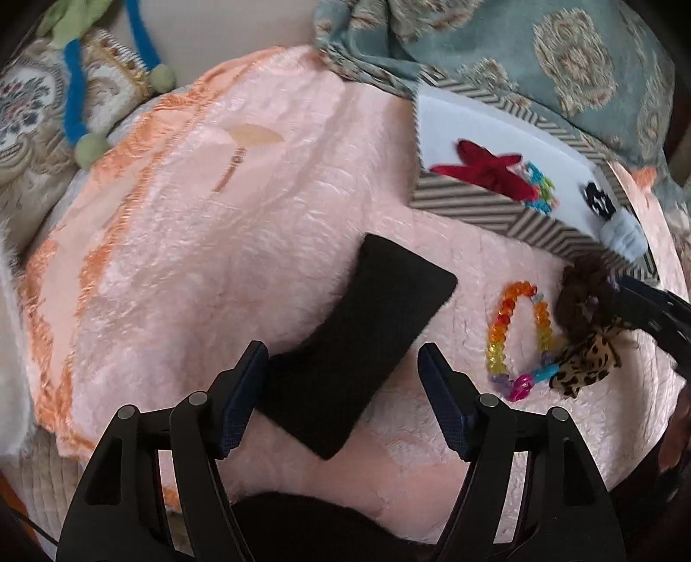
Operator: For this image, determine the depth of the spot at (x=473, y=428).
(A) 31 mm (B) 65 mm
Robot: B
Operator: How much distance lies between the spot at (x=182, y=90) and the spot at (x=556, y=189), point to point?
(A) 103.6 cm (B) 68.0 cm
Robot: B
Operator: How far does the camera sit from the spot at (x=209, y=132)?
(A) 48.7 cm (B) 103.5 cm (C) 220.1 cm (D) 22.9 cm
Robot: D
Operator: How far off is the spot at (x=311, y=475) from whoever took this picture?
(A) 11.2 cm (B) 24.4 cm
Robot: A
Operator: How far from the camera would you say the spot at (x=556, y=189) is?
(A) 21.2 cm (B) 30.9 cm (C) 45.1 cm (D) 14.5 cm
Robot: A
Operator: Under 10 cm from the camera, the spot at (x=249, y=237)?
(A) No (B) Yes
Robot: A
